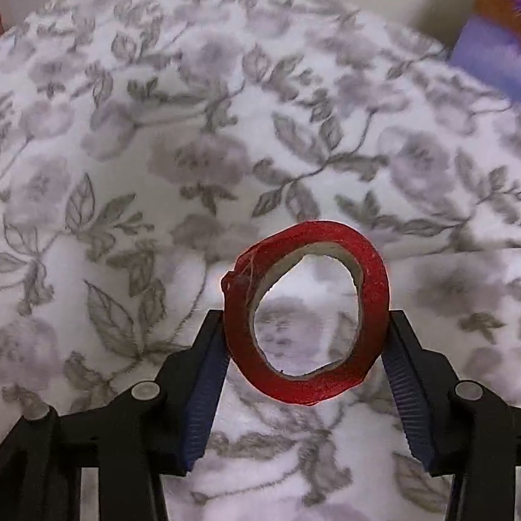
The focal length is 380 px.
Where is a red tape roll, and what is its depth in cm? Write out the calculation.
Location: (258, 268)
Endpoints: (302, 223), (309, 405)
Span in pixels = sqrt((309 - 302)**2 + (405 - 223)**2) = 182 px
Actual span ~ 5.8 cm
Depth = focal length * actual span / span in pixels = 380 * 5.8 / 182 = 12.1 cm
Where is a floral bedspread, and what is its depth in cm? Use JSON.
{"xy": [50, 232], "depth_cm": 22.4}
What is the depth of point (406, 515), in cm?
17.0
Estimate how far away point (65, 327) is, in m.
0.198
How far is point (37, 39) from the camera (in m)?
0.329
